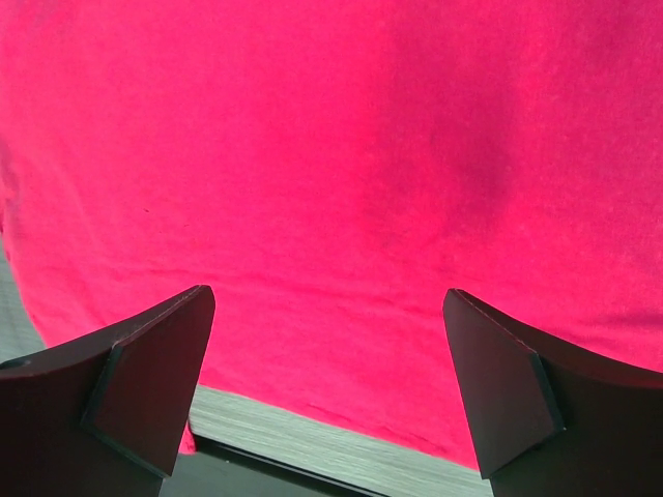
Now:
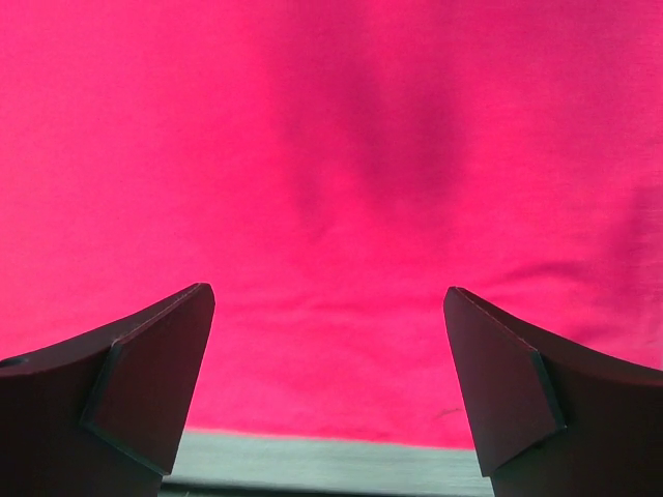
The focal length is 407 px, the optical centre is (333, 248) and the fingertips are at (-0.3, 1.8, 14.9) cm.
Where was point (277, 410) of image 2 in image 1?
[339, 400]
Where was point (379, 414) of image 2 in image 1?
[442, 427]
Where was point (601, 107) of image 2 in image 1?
out of view
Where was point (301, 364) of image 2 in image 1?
[378, 361]
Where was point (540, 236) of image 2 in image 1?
out of view
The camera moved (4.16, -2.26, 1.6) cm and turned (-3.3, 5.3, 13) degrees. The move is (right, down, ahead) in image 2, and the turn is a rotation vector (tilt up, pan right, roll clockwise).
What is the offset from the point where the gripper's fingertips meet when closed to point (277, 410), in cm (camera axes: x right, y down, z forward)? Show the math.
Match in image 1: (339, 400)
Lens distortion: small
Without the rotation = (339, 400) rotated by (3.3, -5.3, -13) degrees = (333, 373)
Parallax in x = 333 - 277 = 56 px
Pixels from centre = 333 - 333 = 0 px
Depth = (focal length * move right - pixels from centre * move ahead) / parallax = (407 * 4.16 - 0 * 1.6) / 56 = (1693.12 - 0) / 56 = 1693.12 / 56 = 30.2 cm
Right of the camera = (x - centre x) * depth / focal length = (277 - 333) * 30.2 / 407 = -4.2 cm
Down from the camera = (y - centre y) * depth / focal length = (410 - 248) * 30.2 / 407 = 12.0 cm
Offset = (right, down, depth) - fingertips = (-4.2, 12.0, 30.2) - (-0.3, 1.8, 14.9) = (-3.9, 10.2, 15.3) cm
Between the fingers? no
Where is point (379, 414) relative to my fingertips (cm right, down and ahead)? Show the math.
Match in image 1: (442, 427)
Lens distortion: small
Without the rotation = (442, 427) rotated by (3.3, -5.3, -13) degrees = (434, 373)
Parallax in x = 434 - 379 = 55 px
Pixels from centre = 434 - 333 = 101 px
Depth = (focal length * move right - pixels from centre * move ahead) / parallax = (407 * 4.16 - 101 * 1.6) / 55 = (1693.12 - 161.6) / 55 = 1531.52 / 55 = 27.8 cm
Right of the camera ≈ 3.2 cm
Down from the camera ≈ 11.5 cm
Offset = (right, down, depth) - fingertips = (3.2, 11.5, 27.8) - (-0.3, 1.8, 14.9) = (3.5, 9.7, 12.9) cm
Between the fingers? no
